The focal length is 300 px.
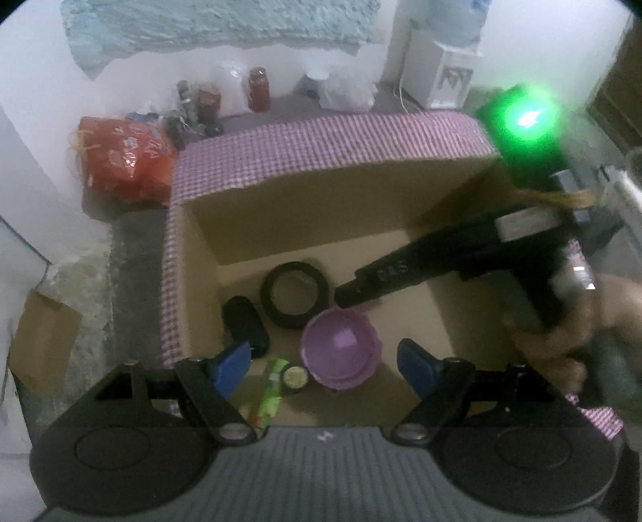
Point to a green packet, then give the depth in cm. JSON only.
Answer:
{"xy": [269, 397], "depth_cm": 24.5}

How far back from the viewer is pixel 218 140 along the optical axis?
401mm

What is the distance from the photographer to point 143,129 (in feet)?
2.447

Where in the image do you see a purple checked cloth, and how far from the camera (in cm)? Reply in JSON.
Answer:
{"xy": [321, 140], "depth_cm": 41.0}

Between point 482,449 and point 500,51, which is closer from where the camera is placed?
point 482,449

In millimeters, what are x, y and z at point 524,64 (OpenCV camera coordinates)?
(1244, -1294, 1235)

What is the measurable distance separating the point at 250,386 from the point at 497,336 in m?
0.272

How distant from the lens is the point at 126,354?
67.9 cm

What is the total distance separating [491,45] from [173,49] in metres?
1.579

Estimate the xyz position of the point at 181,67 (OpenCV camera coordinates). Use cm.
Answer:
(-57.9, -79.2, 86.2)

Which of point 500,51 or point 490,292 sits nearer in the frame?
point 490,292

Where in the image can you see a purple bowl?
[341,349]

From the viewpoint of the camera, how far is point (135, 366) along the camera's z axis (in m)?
0.082

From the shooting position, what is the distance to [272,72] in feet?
3.447

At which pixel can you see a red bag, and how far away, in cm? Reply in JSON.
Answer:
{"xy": [124, 157], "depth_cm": 64.5}

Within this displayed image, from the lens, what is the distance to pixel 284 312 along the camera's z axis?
0.279 metres

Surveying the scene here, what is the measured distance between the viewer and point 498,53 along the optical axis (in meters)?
1.153

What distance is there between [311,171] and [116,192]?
0.780 meters

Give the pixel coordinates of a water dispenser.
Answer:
[441, 68]

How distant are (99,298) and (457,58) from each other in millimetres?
1667

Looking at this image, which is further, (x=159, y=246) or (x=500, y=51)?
(x=500, y=51)

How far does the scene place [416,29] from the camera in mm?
979

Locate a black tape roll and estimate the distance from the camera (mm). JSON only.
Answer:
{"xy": [294, 294], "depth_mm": 305}
